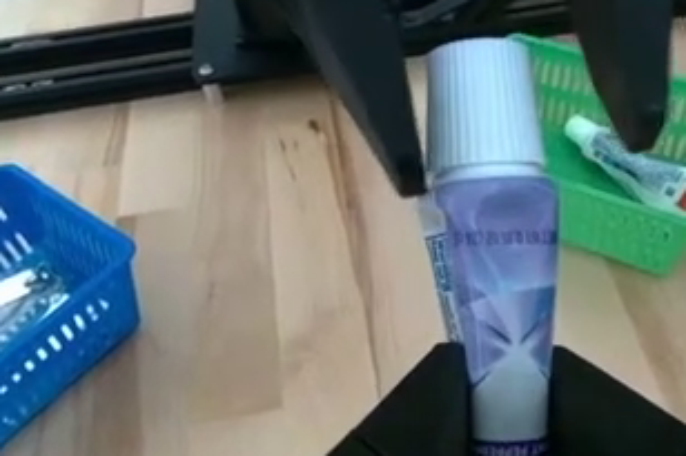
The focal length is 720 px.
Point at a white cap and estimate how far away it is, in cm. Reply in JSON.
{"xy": [484, 125], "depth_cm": 9.3}
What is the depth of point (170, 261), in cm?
41.0
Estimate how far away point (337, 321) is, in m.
0.379
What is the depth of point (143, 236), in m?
0.424
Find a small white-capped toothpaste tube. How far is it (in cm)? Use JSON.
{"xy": [667, 185], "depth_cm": 40.2}
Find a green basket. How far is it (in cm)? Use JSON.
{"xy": [622, 230], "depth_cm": 37.4}
